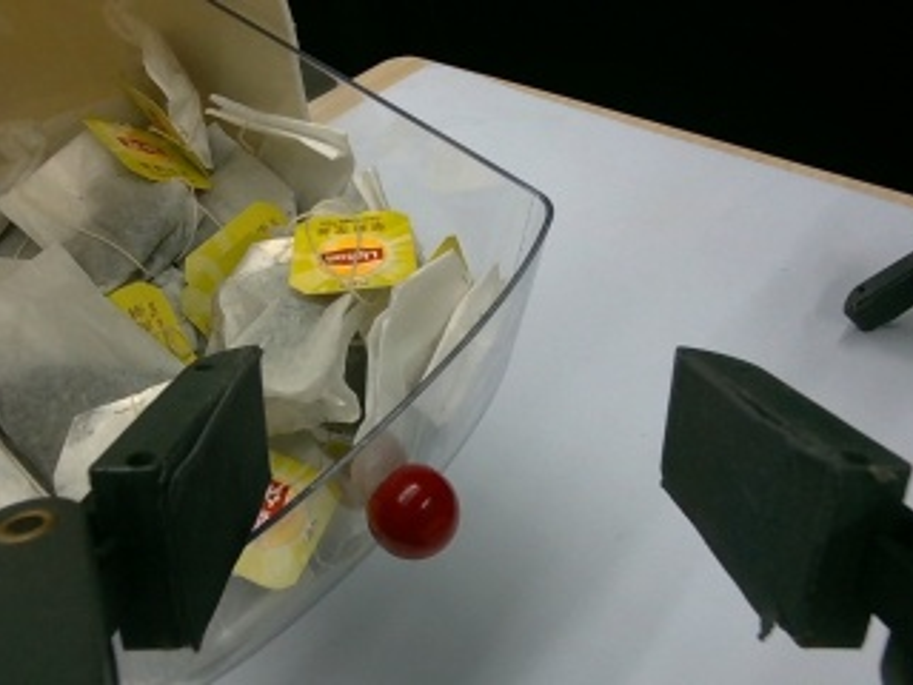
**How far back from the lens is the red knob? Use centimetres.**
11.1 centimeters

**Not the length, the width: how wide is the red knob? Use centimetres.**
1.7 centimeters

